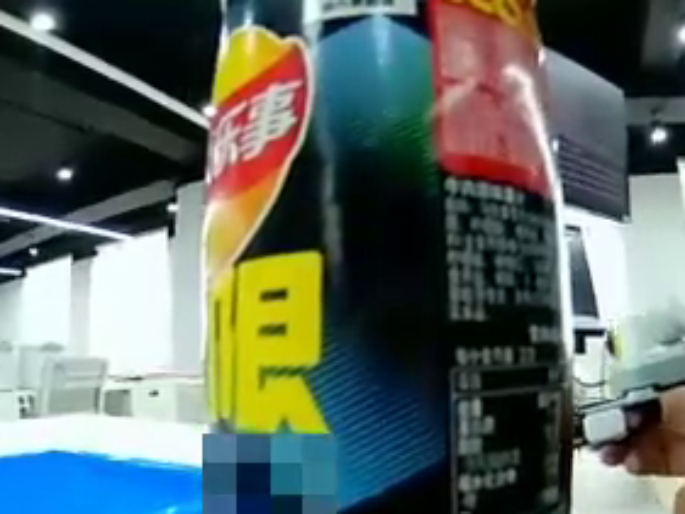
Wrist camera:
the chip can at (383, 244) depth value = 0.06 meters
the spot at (62, 91) depth from viewpoint = 3.25 meters
the spot at (659, 71) camera depth = 3.02 meters
camera range to the spot at (169, 6) = 2.65 meters
distance camera to the spot at (88, 84) = 3.27 meters
the spot at (486, 432) observed depth = 0.06 meters
the spot at (20, 261) camera distance = 6.00 meters
distance from camera to the spot at (32, 354) = 2.31 meters
